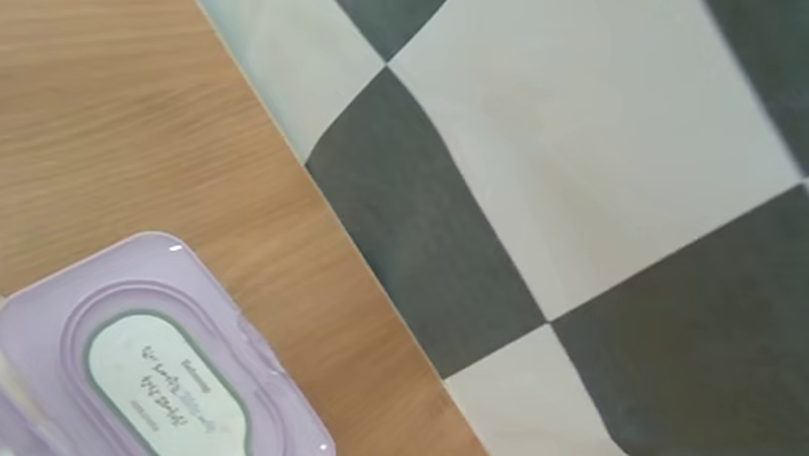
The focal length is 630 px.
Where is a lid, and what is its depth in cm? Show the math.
Location: (171, 398)
Edges: (76, 454), (255, 330)
Size in pixels = sqrt((255 - 76)**2 + (454 - 330)**2) = 218 px
True size ~ 7.0 cm
Distance from the camera = focal length * true size / size in pixels = 630 * 7.0 / 218 = 20.2 cm
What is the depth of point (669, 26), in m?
0.199
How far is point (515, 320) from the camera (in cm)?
32.3
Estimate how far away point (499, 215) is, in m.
0.305
